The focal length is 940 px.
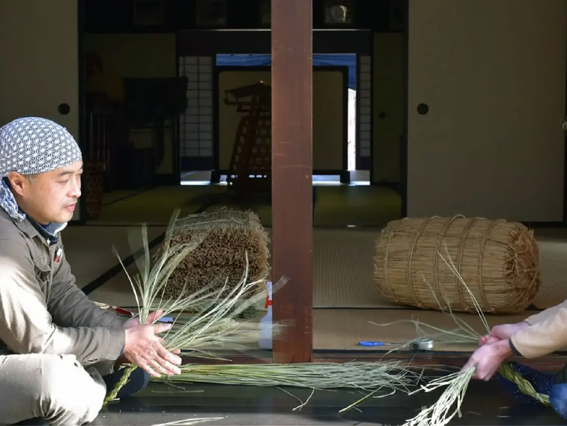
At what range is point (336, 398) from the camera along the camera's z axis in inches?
108

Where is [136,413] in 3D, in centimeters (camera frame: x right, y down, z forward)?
(-41, 55, 259)

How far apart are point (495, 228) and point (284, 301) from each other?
1.62m

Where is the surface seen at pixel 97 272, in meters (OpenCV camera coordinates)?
(-1.00, 0.32, 5.09)

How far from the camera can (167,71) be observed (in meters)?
11.9

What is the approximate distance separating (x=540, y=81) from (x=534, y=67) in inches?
5.0

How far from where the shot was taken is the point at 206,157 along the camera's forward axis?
14.3m

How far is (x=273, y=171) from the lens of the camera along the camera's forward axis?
116 inches

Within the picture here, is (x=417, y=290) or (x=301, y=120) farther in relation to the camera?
(x=417, y=290)

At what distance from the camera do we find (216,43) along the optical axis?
39.6 feet

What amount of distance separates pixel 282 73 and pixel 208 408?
1.04 metres

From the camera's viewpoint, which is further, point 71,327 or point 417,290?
point 417,290

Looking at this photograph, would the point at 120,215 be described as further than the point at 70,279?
Yes

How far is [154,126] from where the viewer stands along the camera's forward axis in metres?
12.0

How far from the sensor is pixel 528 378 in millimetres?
2671

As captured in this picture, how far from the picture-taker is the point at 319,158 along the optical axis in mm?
13709

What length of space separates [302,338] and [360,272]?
2.22m

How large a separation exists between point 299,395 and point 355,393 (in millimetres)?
166

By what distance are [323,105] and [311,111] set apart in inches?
426

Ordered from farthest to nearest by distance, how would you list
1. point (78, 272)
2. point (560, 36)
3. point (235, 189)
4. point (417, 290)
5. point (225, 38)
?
1. point (225, 38)
2. point (235, 189)
3. point (560, 36)
4. point (78, 272)
5. point (417, 290)

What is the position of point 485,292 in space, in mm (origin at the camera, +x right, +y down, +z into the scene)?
(887, 348, 4080)

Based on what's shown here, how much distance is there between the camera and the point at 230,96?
13.6m

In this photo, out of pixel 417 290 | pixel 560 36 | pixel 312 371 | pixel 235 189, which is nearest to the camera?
pixel 312 371
